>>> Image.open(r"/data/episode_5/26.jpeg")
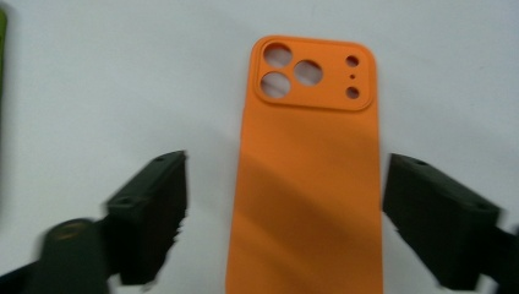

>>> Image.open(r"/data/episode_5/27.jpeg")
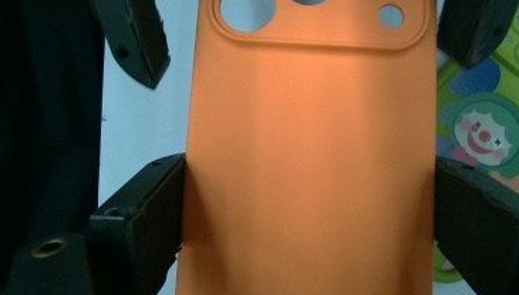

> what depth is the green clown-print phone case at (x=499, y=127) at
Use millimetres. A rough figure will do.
149 millimetres.
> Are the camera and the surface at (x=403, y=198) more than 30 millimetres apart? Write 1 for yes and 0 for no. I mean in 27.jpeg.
1
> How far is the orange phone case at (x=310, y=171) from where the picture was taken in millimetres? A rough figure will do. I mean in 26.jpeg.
144 millimetres.
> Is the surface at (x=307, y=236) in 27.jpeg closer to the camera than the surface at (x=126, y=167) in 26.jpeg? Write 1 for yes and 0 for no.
1
